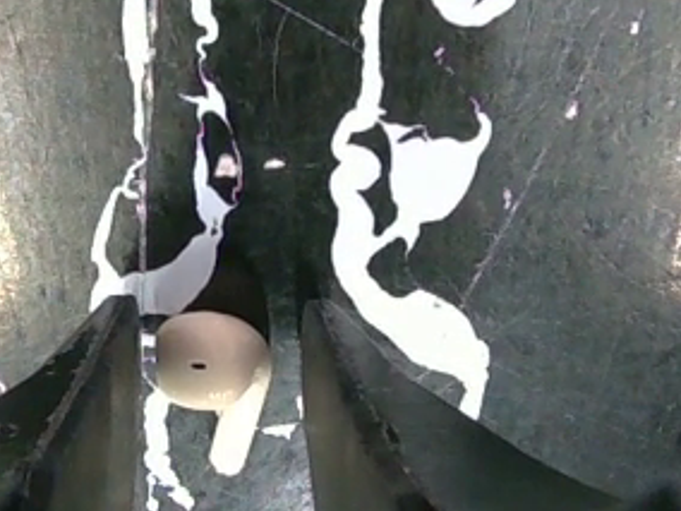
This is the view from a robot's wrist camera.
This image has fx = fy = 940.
[INFO] the surface at column 634, row 394 camera range: 6.4 inches
[INFO] the surface at column 356, row 8 distance to camera: 5.2 inches
[INFO] distance between the surface at column 32, row 382 and the surface at column 159, row 353: 1.7 inches
[INFO] the surface at column 324, row 349 distance to camera: 4.9 inches
[INFO] point-to-point distance the surface at column 356, row 8–the surface at column 380, row 125: 0.7 inches
[INFO] the surface at column 159, row 353 depth from viewpoint: 5.8 inches
